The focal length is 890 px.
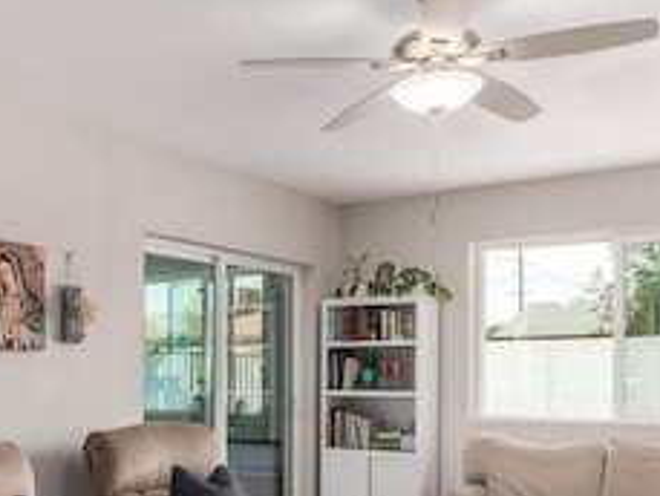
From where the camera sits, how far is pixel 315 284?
6431 millimetres

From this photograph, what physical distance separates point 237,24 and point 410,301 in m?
3.10

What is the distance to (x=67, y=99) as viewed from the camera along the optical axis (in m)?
4.03

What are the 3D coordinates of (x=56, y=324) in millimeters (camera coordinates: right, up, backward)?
(-1343, -371, -4204)

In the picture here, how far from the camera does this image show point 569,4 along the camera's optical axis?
319 centimetres

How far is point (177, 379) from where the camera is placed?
5.16 metres

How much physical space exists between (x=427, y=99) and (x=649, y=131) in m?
2.22

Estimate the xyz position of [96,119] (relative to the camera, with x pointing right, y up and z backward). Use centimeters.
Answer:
(-116, 63, -437)

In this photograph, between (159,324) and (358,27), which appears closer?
(358,27)

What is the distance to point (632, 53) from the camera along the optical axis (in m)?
3.73

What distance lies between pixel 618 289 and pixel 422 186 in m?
1.39

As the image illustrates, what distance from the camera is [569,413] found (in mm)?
5916

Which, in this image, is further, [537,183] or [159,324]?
[537,183]

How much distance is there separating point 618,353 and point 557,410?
20.5 inches

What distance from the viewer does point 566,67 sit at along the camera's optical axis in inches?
152

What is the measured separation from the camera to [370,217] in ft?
21.9

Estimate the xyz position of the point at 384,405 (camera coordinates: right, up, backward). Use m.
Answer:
(0.36, -1.11, -6.24)

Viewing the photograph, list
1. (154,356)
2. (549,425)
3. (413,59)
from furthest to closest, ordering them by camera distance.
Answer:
(549,425) → (154,356) → (413,59)

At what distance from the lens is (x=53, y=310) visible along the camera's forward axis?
4.20 metres

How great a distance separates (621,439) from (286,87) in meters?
3.15

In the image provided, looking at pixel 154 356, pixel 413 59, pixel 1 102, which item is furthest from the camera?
pixel 154 356

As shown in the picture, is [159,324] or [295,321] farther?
[295,321]

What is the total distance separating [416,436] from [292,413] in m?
0.86
